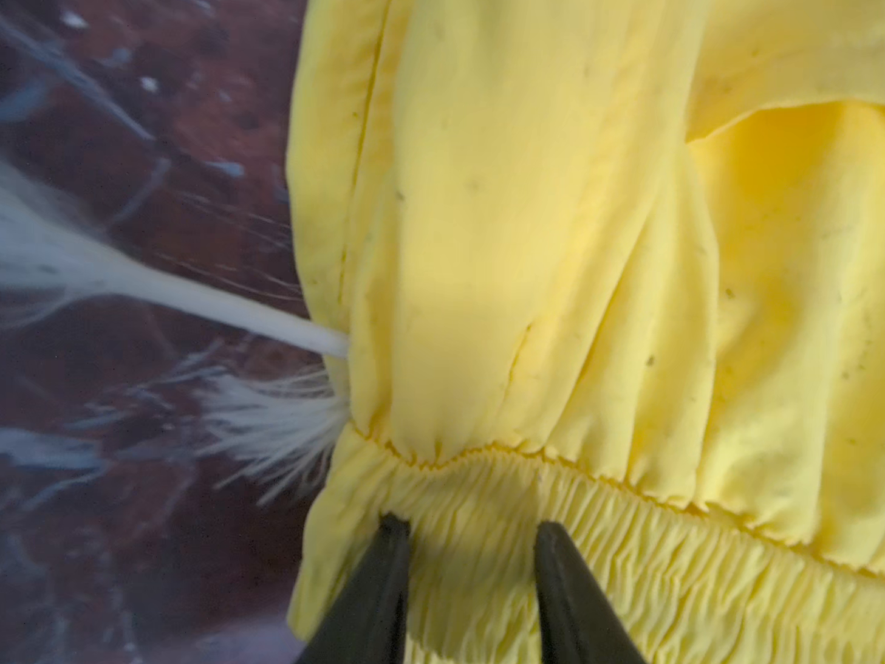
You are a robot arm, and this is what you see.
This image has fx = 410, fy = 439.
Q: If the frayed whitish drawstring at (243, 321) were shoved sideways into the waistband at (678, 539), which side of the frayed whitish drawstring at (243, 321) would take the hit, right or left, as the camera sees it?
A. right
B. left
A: A
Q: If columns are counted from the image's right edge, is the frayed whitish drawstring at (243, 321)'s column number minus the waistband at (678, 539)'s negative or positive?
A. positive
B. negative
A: A
